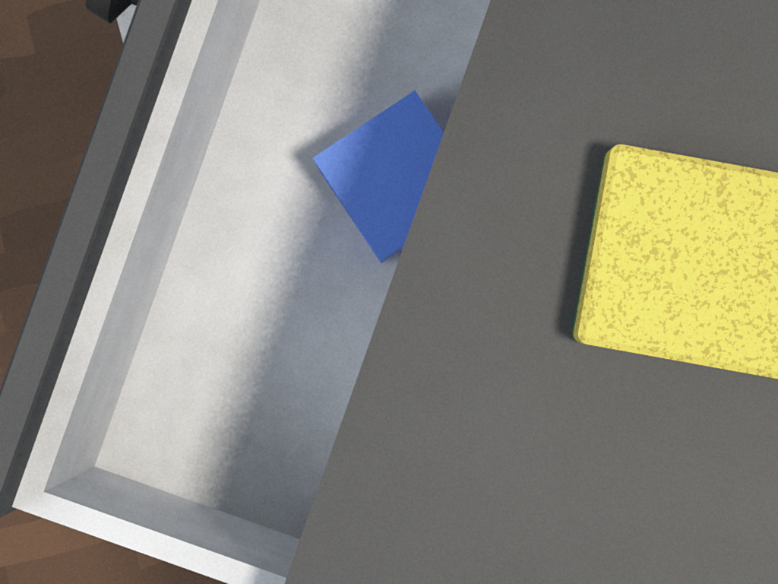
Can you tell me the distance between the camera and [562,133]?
0.651 metres

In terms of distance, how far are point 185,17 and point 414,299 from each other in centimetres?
12.5

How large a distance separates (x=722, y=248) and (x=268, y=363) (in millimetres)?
241

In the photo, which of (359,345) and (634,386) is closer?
(634,386)

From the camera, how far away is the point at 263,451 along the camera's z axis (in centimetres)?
81.4

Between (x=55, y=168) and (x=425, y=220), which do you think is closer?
(x=425, y=220)

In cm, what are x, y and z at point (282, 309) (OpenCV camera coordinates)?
(-4.1, 0.7, 81.5)

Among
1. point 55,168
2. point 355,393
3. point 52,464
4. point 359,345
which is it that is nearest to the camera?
point 355,393

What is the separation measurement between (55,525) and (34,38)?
1.320ft

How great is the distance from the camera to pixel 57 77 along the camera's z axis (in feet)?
5.770

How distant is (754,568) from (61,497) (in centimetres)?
22.3

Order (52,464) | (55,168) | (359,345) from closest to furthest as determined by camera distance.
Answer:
(52,464), (359,345), (55,168)

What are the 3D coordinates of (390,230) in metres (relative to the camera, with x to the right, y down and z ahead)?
(0.000, -0.022, 0.771)

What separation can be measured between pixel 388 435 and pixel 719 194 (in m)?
0.124

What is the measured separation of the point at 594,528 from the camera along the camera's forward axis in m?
0.650

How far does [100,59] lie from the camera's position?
1.759m

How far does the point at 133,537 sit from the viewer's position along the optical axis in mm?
693

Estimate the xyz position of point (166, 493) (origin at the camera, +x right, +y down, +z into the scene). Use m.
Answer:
(-0.084, 0.076, 0.807)

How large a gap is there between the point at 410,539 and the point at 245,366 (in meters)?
0.182

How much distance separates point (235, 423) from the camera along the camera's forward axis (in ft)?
2.671

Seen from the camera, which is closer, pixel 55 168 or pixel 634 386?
pixel 634 386

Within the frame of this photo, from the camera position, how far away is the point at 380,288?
0.815 m

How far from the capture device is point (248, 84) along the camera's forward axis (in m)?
0.816
